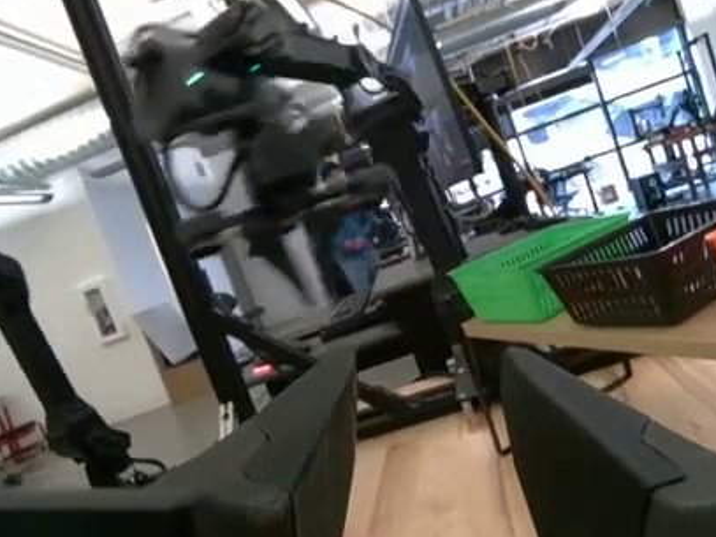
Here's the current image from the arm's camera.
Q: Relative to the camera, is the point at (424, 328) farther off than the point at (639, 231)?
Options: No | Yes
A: Yes
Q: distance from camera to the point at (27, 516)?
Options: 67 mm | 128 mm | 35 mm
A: 35 mm
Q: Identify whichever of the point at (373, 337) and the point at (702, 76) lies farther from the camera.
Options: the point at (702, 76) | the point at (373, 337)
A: the point at (702, 76)
